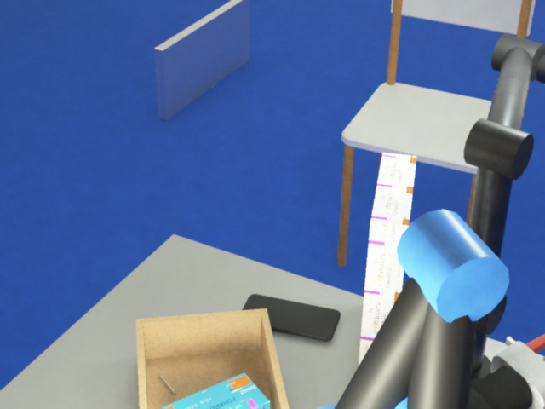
Is the camera more than 99 centimetres away from the box near column 386, row 243? Yep
Is the camera more than 200 centimetres away from the phone near column 296, row 317? Nope
Is the camera more than 600 centimetres away from point column 420, row 198? Nope
